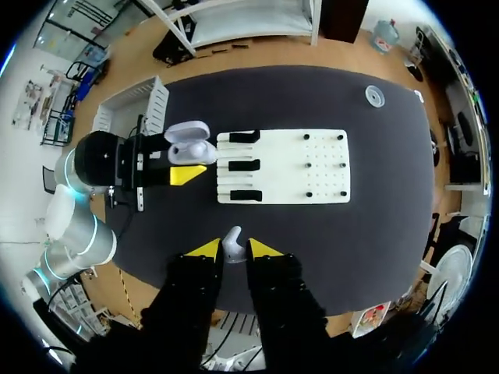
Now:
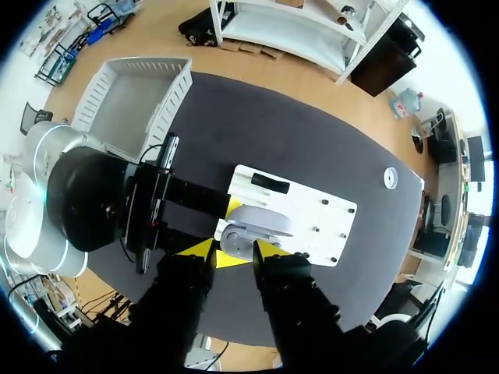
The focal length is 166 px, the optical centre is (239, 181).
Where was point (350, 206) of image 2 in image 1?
[337, 133]
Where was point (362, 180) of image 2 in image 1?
[341, 107]
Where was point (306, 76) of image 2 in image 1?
[281, 50]
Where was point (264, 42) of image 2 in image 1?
[229, 36]
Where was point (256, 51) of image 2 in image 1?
[229, 47]
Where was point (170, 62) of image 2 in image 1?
[145, 84]
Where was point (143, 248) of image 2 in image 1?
[134, 188]
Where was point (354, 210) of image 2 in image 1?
[343, 136]
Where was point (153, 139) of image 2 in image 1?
hidden
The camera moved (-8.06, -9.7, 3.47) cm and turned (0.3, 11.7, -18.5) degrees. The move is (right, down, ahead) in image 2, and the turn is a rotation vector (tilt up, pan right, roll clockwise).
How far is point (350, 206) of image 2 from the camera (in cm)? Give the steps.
Match in image 1: (337, 133)
Lens distortion: too large to triangulate
Depth: about 31.5 cm
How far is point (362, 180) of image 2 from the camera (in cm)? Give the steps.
Match in image 1: (341, 107)
Lens distortion: too large to triangulate
Depth: about 32.4 cm
